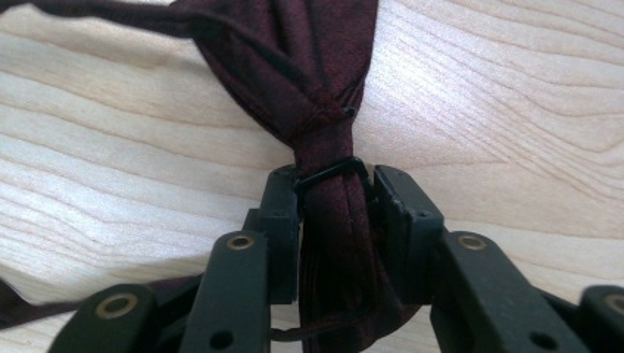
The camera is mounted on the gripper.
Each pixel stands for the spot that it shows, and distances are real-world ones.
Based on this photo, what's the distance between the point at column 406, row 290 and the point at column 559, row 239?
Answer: 3.1 inches
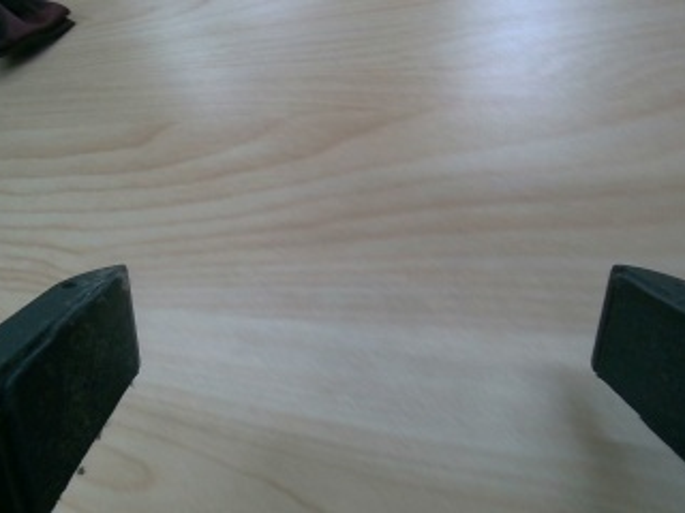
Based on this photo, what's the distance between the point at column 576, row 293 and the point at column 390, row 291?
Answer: 1.9 inches
